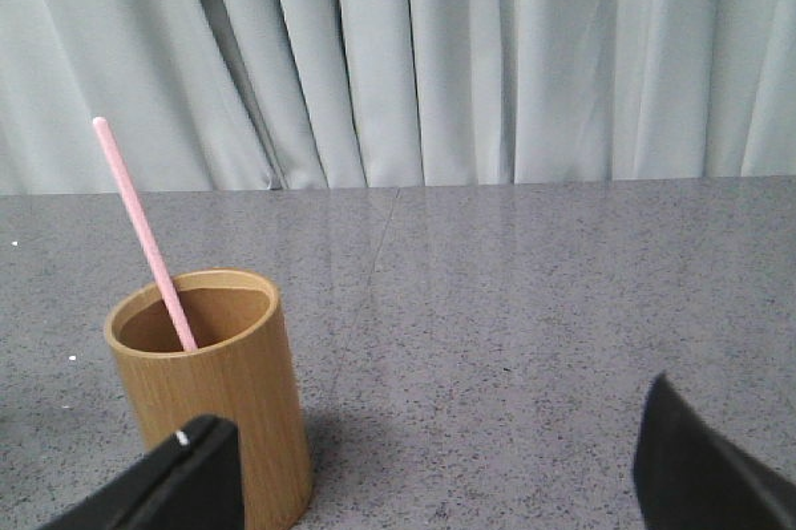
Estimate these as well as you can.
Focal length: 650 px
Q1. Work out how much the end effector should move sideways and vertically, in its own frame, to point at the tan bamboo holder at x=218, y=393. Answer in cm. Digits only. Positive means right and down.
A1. [-9.7, 8.4]

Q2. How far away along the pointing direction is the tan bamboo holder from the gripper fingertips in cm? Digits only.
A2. 16.4

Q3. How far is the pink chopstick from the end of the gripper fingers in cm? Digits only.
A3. 27.4

